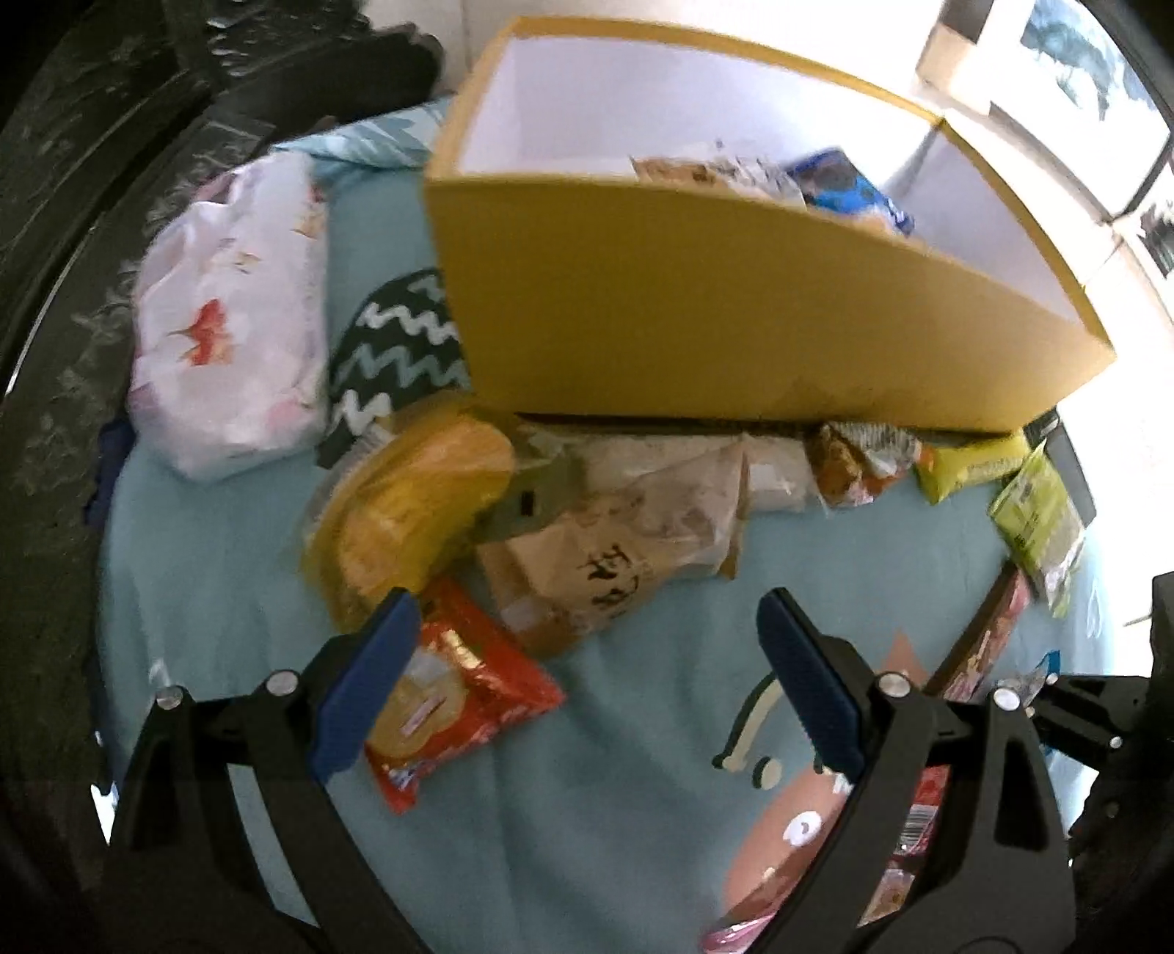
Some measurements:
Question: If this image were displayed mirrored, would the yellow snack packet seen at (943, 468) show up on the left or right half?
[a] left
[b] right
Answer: [a]

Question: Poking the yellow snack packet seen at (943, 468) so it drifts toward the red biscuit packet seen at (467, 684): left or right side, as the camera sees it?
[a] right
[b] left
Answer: [a]

